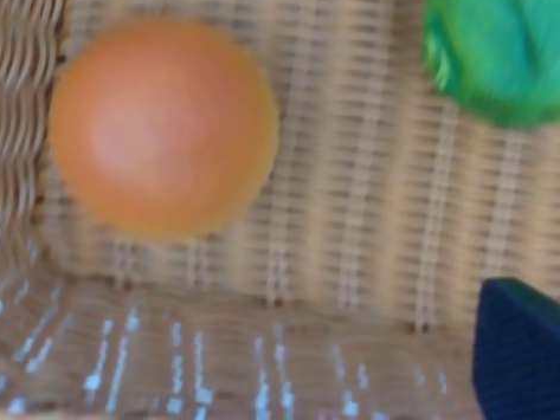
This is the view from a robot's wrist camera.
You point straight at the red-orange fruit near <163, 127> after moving eight millimetres left and seven millimetres up.
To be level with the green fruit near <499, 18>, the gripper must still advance eighty-five millimetres.
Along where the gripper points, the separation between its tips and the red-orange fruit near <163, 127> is seventy-two millimetres.
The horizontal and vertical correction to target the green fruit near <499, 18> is seventy-eight millimetres right and thirty-two millimetres up.
